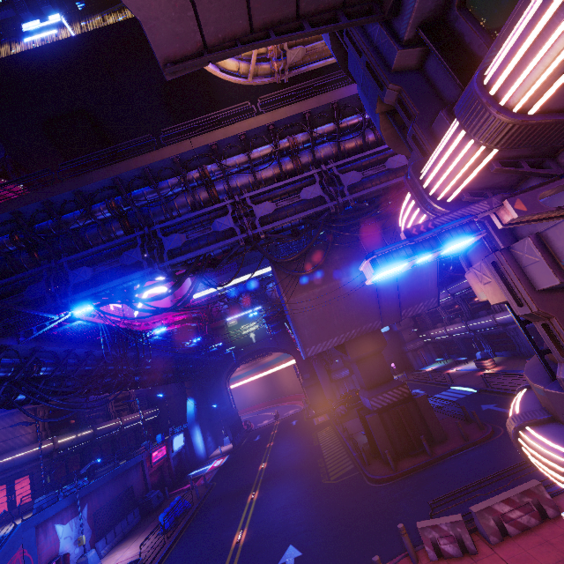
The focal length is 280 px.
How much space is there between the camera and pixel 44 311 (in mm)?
14086

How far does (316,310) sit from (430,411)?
937 cm

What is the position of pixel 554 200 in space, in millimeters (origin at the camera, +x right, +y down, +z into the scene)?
(3489, -1043, 3607)

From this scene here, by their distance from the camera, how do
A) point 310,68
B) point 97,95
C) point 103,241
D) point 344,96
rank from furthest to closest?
point 97,95 > point 310,68 > point 103,241 > point 344,96

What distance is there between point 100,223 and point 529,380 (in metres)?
17.8

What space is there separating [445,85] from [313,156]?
11180 millimetres

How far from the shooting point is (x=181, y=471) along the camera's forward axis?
35625 mm

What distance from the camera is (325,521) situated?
45.7ft

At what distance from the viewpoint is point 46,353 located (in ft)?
47.1

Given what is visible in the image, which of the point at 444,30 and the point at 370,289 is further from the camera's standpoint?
the point at 370,289

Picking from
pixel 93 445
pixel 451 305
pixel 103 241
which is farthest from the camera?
pixel 451 305

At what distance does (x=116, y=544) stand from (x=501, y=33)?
32.1m

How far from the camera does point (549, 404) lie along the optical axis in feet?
16.4

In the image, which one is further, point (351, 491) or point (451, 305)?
point (451, 305)

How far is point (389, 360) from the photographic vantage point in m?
47.1

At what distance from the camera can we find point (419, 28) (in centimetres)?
483

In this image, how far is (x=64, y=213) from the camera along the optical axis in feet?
48.5

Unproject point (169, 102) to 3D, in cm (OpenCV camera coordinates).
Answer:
(-2445, -3903, 6138)

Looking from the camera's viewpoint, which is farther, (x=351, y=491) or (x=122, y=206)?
(x=351, y=491)

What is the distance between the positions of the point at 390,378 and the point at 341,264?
854 cm

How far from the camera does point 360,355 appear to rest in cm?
1916

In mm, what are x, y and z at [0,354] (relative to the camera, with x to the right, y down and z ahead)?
(-11357, 2933, 11375)

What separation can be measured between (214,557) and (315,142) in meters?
22.4
